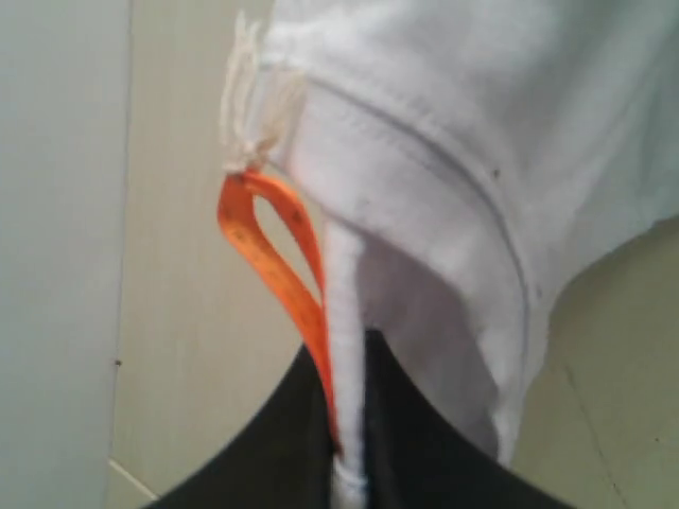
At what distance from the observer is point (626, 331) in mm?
275

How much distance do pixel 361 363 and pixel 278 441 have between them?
28 mm

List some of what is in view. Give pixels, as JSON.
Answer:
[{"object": "orange neck tag", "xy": [271, 256]}]

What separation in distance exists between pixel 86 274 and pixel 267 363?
7.17 inches

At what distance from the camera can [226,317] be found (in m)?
0.43

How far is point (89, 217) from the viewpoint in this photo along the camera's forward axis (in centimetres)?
44.3

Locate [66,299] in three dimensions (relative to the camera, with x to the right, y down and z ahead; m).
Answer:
(-0.230, 0.058, 0.447)

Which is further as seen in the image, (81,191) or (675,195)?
(81,191)

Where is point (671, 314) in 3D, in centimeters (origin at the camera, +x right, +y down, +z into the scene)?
(16.6, 4.2, 26.2)

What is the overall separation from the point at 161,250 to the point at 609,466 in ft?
1.19

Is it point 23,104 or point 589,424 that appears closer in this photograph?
point 589,424

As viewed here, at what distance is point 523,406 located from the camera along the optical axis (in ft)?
0.99

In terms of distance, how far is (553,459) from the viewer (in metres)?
0.31

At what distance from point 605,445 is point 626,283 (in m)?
0.10

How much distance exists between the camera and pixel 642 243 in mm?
262

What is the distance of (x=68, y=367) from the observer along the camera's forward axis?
0.47 meters

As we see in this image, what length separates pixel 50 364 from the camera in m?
0.45

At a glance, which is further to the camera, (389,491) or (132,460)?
(132,460)
